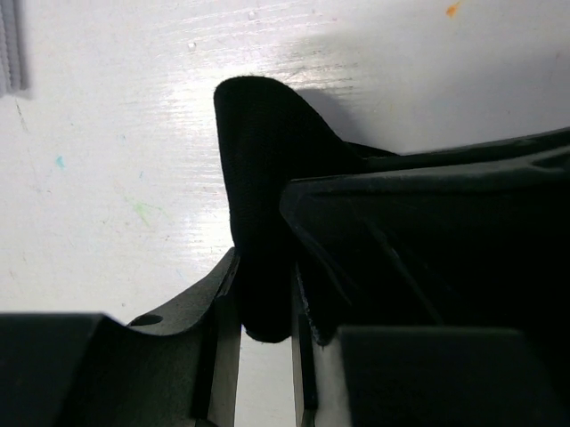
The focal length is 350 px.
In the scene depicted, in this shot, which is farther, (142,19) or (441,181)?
(142,19)

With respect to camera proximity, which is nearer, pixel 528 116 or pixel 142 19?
pixel 528 116

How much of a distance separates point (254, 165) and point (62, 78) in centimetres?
12.9

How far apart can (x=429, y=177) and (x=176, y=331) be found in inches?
2.42

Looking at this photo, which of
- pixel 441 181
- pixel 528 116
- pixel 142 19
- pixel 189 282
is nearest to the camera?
pixel 441 181

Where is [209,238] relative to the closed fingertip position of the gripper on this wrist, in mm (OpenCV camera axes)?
(-33, -5, 36)

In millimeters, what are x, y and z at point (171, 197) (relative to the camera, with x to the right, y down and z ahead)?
(-59, -10, 184)

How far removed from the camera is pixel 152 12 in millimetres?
158

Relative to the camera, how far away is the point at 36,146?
0.654 ft

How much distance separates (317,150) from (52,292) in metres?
0.210

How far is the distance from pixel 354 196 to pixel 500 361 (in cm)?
6.2

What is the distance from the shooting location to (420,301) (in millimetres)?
82

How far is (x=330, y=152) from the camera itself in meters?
0.132

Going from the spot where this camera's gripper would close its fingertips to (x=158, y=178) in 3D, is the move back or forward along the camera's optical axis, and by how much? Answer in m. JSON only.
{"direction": "forward", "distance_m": 0.033}

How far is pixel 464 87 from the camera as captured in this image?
13.3 cm

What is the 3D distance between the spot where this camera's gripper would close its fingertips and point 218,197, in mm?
46

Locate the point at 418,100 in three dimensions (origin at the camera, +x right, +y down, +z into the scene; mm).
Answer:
(54, -46, 139)

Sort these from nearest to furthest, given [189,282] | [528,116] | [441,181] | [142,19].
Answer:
1. [441,181]
2. [528,116]
3. [142,19]
4. [189,282]

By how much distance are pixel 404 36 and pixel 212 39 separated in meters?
0.082

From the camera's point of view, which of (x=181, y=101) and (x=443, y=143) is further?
(x=181, y=101)

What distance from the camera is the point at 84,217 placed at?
0.673 feet

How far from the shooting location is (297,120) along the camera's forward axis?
0.420 ft

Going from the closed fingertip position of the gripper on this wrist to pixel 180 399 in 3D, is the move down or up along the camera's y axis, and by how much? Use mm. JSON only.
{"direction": "down", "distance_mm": 17}

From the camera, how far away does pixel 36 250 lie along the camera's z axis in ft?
0.737

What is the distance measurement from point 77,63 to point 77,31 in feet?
0.049

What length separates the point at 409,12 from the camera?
131 mm

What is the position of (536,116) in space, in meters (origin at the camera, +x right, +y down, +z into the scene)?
(0.095, -0.037, 0.129)
